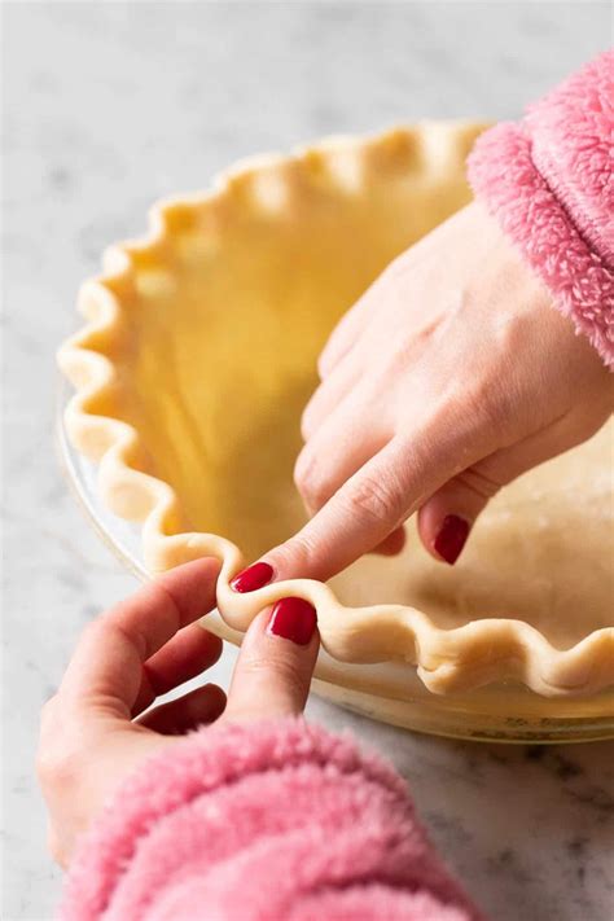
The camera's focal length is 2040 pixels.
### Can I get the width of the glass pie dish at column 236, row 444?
about 239 mm

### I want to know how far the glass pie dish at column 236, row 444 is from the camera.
about 763 mm

